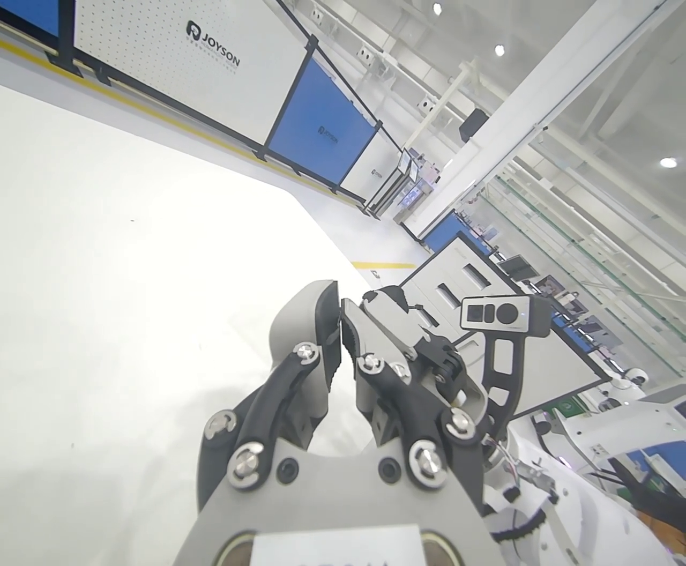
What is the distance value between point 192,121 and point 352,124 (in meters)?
1.512

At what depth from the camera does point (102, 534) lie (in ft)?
0.403

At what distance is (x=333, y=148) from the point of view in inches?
104.31

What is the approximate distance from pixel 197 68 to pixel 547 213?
5.154 meters

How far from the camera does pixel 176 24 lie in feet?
4.655

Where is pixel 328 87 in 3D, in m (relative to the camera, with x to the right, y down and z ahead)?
(-0.085, -1.882, 2.125)

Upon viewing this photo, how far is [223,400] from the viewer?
0.211m

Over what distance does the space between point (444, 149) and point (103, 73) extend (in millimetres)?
4590

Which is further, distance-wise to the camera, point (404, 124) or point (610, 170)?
point (404, 124)

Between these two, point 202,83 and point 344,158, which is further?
point 344,158

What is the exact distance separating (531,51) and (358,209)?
3.045 m

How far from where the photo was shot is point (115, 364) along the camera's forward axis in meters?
0.180

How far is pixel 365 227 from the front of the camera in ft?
9.672

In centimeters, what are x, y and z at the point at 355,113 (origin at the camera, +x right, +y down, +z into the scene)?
(17.8, -190.2, 245.8)

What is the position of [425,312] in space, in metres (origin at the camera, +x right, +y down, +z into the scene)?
(0.354, 0.057, 0.972)

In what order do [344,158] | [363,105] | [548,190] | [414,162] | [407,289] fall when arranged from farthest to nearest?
1. [548,190]
2. [414,162]
3. [344,158]
4. [363,105]
5. [407,289]

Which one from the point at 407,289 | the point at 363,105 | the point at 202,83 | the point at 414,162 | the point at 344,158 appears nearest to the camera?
the point at 407,289

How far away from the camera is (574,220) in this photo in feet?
12.811

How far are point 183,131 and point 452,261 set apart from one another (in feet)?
6.763

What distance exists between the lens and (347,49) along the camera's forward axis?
13.651 ft

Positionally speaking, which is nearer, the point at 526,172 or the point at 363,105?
the point at 363,105

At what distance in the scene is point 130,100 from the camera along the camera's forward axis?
5.022ft

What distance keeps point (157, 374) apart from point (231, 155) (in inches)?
90.65
